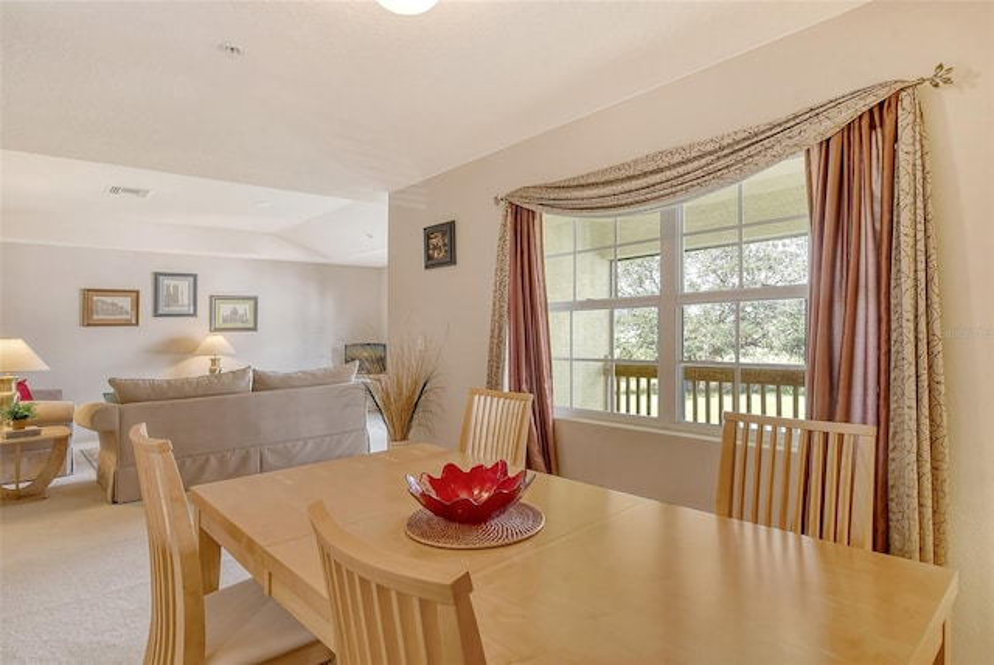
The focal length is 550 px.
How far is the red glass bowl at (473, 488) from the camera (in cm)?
144.0
